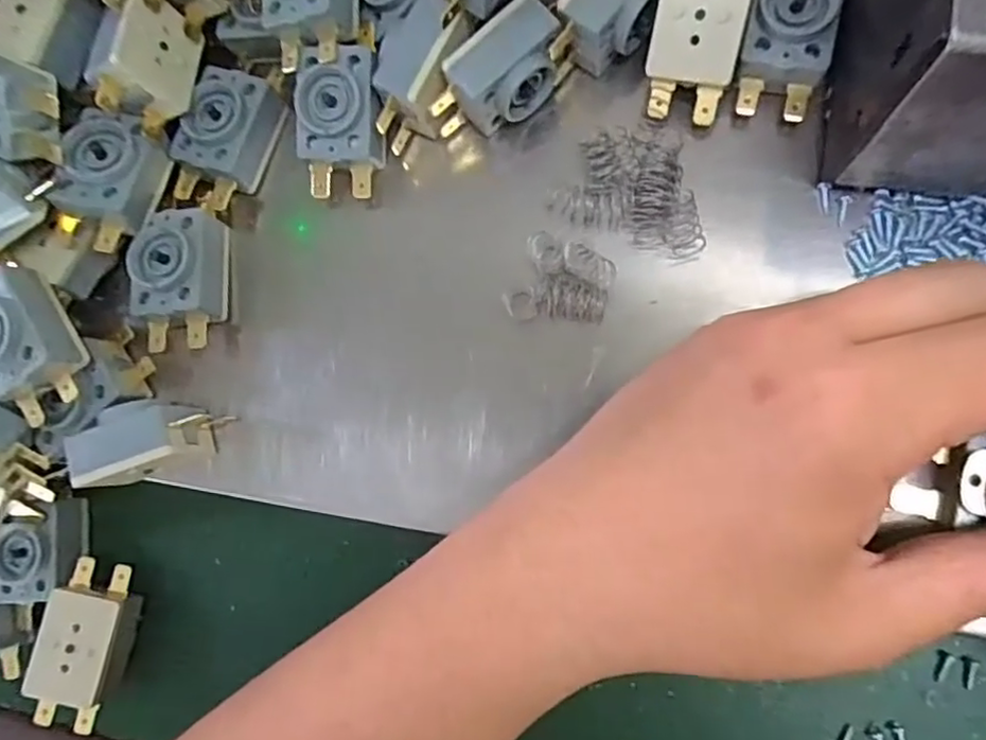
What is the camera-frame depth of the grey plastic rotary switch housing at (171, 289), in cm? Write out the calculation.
Edges: (191, 208), (191, 349)
Actual span parallel to the image plane ≈ 4.9 cm
Span in pixels = 349 − 208 = 141 px
Focal length ≈ 670 px
Distance = focal length × actual span / span in pixels = 670 × 4.9 / 141 = 23.3 cm
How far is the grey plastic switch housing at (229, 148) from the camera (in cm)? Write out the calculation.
Edges: (253, 75), (203, 206)
Actual span parallel to the image plane ≈ 5.0 cm
Span in pixels = √((253 − 203)² + (206 − 75)²) = 140 px
Distance = focal length × actual span / span in pixels = 670 × 5.0 / 140 = 23.9 cm
